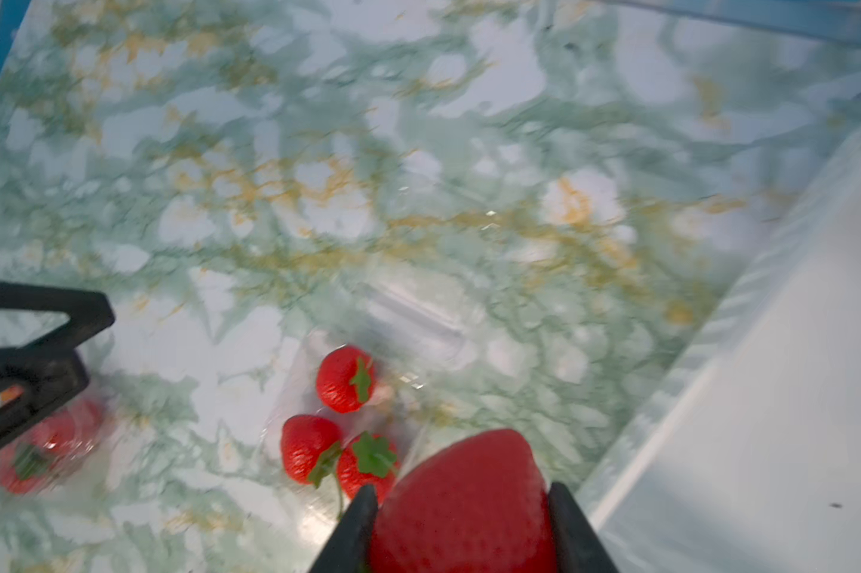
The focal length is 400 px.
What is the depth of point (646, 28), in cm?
26.7
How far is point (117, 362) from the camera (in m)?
0.331
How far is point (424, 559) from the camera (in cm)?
7.1
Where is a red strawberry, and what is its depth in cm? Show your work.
Pixel: (463, 561)
Edge pixels: (369, 560), (551, 531)
Size in pixels = sqrt((551 - 369)^2 + (560 - 531)^2) = 184 px
Physical size: about 3.5 cm
Depth = focal length * physical size / size in pixels = 400 * 3.5 / 184 = 7.6 cm
